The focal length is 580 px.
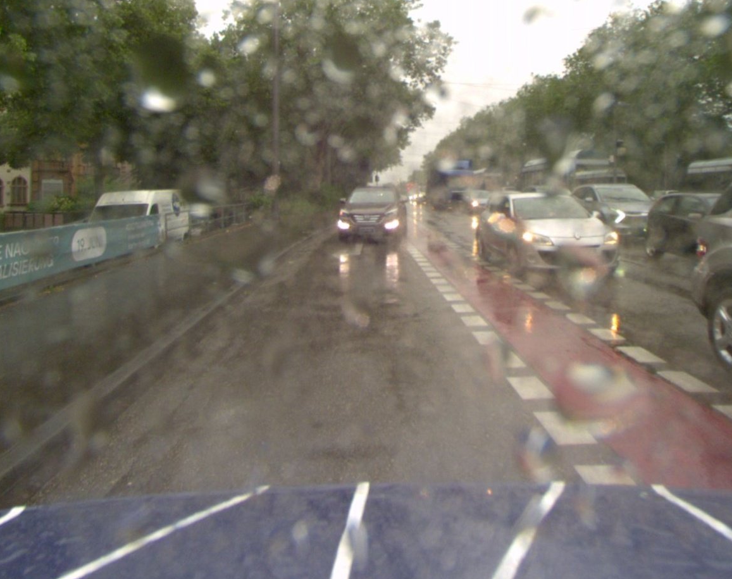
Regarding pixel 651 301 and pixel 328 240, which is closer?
pixel 651 301

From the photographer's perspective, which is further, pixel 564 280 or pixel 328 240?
pixel 328 240

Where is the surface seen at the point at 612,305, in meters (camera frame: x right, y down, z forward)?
(3.43, 0.19, 8.17)

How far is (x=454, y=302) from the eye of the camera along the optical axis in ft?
28.0

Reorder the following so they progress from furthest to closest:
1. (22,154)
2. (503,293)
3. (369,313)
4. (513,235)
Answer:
1. (22,154)
2. (513,235)
3. (503,293)
4. (369,313)

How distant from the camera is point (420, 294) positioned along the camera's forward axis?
9298 mm

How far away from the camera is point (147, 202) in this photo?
18.5 m

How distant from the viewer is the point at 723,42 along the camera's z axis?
4124 centimetres

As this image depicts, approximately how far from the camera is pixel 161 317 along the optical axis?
24.2 ft

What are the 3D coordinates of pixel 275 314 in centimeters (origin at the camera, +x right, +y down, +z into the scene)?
(-125, 31, 804)

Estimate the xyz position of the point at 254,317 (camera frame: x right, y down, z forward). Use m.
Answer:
(-1.50, 0.34, 7.86)

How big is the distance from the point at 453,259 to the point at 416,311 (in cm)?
574

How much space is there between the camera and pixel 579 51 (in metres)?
73.6

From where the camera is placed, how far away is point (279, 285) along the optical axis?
10380 millimetres

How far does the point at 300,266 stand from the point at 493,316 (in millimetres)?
6096

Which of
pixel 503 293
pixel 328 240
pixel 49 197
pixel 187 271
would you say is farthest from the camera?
pixel 49 197

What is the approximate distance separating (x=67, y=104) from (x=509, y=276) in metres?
16.5

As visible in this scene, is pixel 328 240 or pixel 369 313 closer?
pixel 369 313

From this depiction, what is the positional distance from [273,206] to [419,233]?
7563 millimetres

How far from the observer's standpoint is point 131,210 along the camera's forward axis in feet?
63.0

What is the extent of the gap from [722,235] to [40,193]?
52670 millimetres

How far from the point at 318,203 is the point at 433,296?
32814 millimetres

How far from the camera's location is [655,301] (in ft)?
27.8
